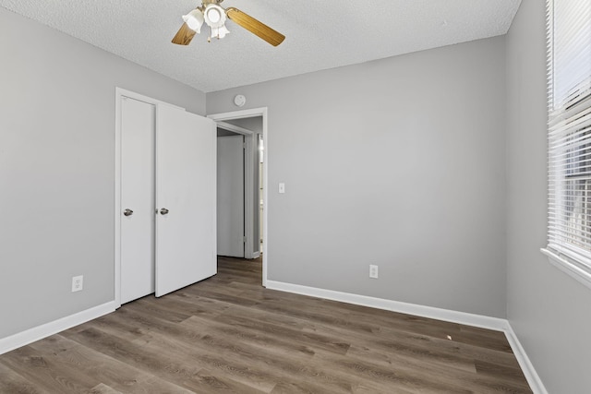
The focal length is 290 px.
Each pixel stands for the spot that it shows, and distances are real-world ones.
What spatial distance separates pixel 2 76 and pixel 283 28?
2.10 meters

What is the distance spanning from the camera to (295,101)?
3.30 meters

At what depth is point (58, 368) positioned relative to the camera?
6.23ft

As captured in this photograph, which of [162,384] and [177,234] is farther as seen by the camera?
[177,234]

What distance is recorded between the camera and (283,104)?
3373mm

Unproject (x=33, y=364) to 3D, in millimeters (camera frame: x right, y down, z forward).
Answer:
(-1760, 1123, 1938)

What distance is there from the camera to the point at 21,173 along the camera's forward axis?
217 centimetres

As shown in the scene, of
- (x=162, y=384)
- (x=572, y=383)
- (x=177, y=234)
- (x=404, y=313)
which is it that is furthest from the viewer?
(x=177, y=234)

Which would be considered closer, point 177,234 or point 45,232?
point 45,232

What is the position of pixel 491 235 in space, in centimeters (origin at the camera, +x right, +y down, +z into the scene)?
(166, 33, 245)

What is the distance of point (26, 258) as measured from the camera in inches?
86.7

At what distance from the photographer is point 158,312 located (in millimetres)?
2771

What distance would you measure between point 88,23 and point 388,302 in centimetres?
357

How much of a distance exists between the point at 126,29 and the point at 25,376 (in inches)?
102

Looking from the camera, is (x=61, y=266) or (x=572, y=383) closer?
(x=572, y=383)

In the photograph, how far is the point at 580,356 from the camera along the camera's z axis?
1204 mm

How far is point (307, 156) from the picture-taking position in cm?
324

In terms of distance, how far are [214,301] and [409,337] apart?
192 centimetres

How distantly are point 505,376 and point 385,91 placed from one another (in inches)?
96.3

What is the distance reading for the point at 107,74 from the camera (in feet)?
9.02

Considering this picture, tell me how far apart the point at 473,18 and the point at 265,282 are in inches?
126

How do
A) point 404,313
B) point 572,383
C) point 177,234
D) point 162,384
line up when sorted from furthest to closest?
point 177,234, point 404,313, point 162,384, point 572,383

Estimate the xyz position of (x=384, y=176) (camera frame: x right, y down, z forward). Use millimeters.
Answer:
(883, -201, 2857)
